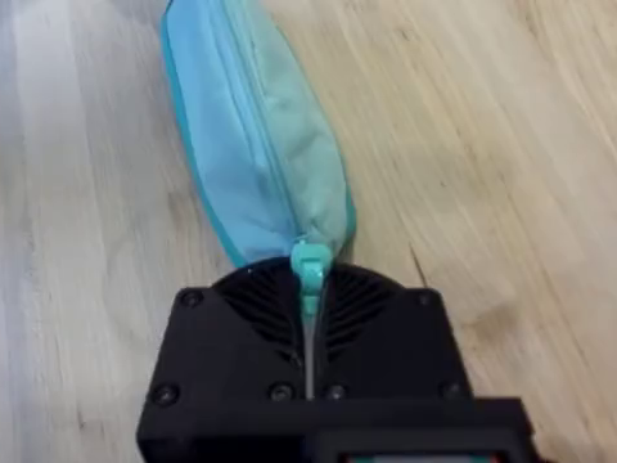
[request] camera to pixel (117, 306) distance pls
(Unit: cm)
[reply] 28.7 cm
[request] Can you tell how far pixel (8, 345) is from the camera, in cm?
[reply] 28.5 cm
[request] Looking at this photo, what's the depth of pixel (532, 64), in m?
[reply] 0.318 m
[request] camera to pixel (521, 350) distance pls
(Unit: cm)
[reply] 25.8 cm
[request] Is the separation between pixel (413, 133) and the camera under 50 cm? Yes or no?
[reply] yes
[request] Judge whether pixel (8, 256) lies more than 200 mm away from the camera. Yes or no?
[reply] yes
